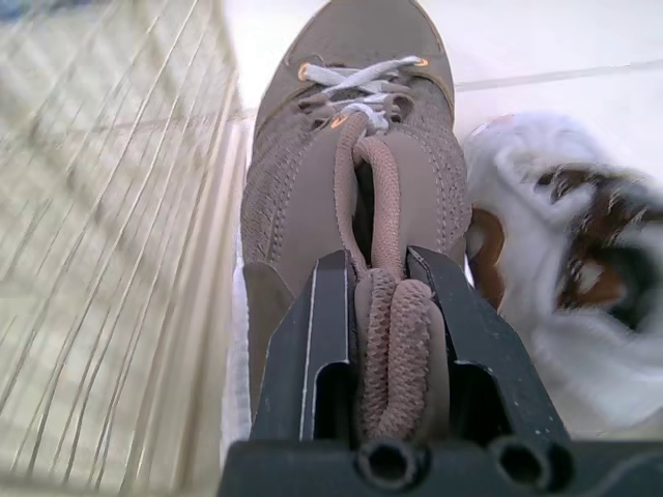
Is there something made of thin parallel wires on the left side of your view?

Yes, there is.

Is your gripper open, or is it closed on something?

Closed on the brownish-grey shoe.

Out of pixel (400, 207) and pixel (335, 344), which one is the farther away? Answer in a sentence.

Of the pair pixel (400, 207) and pixel (335, 344), the one farther out is pixel (400, 207).

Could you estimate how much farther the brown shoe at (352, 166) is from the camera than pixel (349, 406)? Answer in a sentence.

Along the viewing axis, the brown shoe at (352, 166) lies beyond pixel (349, 406) by 0.043 m.

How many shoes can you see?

Two shoes.

